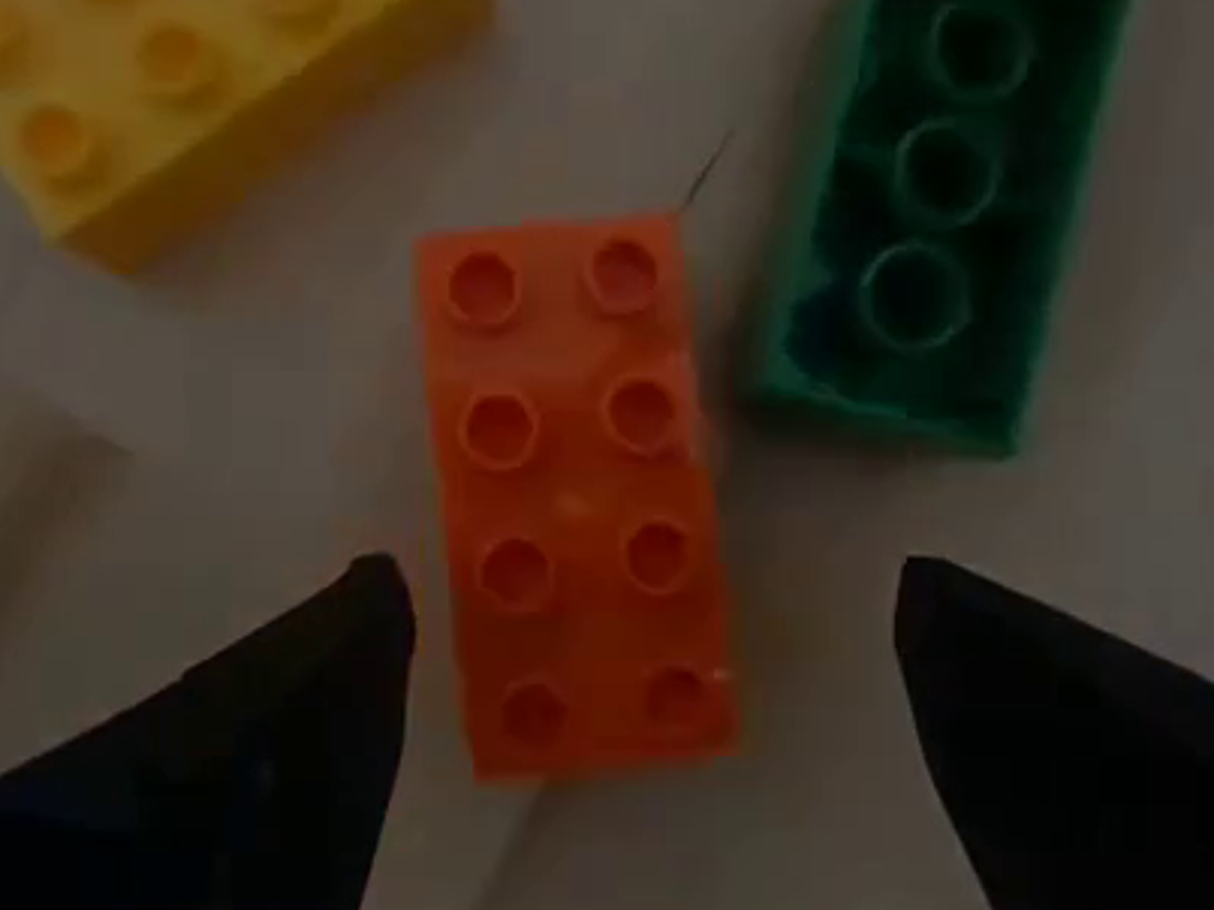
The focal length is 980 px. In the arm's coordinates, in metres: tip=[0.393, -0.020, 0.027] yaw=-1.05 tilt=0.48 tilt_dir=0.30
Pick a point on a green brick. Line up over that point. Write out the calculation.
Green brick: pixel (980, 10)
Where the gripper would land: (662, 607)
Gap right in the image: about 0.038 m
Gap up in the image: about 0.070 m
Image right, in the arm's axes = (cos(yaw), sin(yaw)) = (cos(-1.05), sin(-1.05)) = (0.498, -0.867)
Image up, in the arm's axes = (-sin(yaw), cos(yaw)) = (0.867, 0.498)
Move = gap right * image right + gap up * image up = 0.038 * (0.498, -0.867) + 0.070 * (0.867, 0.498) = (0.080, 0.002) m
New position = tip + move = (0.393, -0.020) + (0.080, 0.002) = (0.473, -0.018) m
Distance to move = sqrt(0.080^2 + 0.002^2) = 0.080 m
Lined up to begin with (within 0.02 m)? 0.080 >= 0.02, so no
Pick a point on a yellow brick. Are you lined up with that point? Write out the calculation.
Yellow brick: pixel (170, 34)
Where the gripper would land: (662, 607)
Gap right in the image: about -0.057 m
Gap up in the image: about 0.066 m
Image right, in the arm's axes = (cos(yaw), sin(yaw)) = (cos(-1.05), sin(-1.05)) = (0.498, -0.867)
Image up, in the arm's axes = (-sin(yaw), cos(yaw)) = (0.867, 0.498)
Move = gap right * image right + gap up * image up = -0.057 * (0.498, -0.867) + 0.066 * (0.867, 0.498) = (0.029, 0.082) m
New position = tip + move = (0.393, -0.020) + (0.029, 0.082) = (0.422, 0.062) m
Distance to move = sqrt(0.029^2 + 0.082^2) = 0.087 m
Lined up (within 0.02 m)? 0.087 >= 0.02, so no
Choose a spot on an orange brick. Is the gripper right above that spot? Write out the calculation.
Orange brick: pixel (558, 375)
Where the gripper would land: (662, 607)
Gap right in the image: about -0.011 m
Gap up in the image: about 0.026 m
Image right, in the arm's axes = (cos(yaw), sin(yaw)) = (cos(-1.05), sin(-1.05)) = (0.498, -0.867)
Image up, in the arm's axes = (-sin(yaw), cos(yaw)) = (0.867, 0.498)
Move = gap right * image right + gap up * image up = -0.011 * (0.498, -0.867) + 0.026 * (0.867, 0.498) = (0.017, 0.022) m
New position = tip + move = (0.393, -0.020) + (0.017, 0.022) = (0.410, 0.002) m
Distance to move = sqrt(0.017^2 + 0.022^2) = 0.028 m
Lined up (within 0.02 m)? 0.028 >= 0.02, so no
